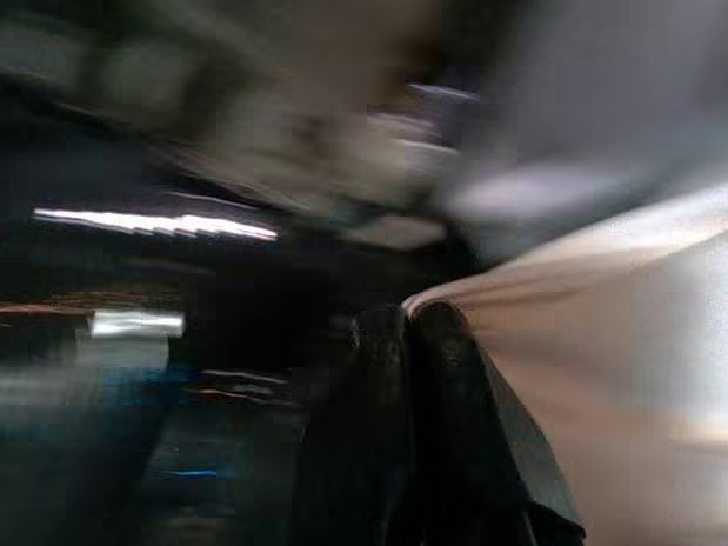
So how far away from us is the point at (492, 457) in this picture? roughly 5.9 cm
What depth does the camera see the point at (366, 343) at? roughly 7.7 cm
Distance of the point at (375, 393) from the lens? roughly 6.6 cm
What is the distance between the camera and the point at (449, 447)? roughly 6.2 cm
Depth to the point at (378, 328), please. roughly 8.1 cm
how about the point at (389, 344), is it farther than 10 cm from the camera
(Y/N) N
Camera-to-point at (376, 424) range? roughly 6.2 cm
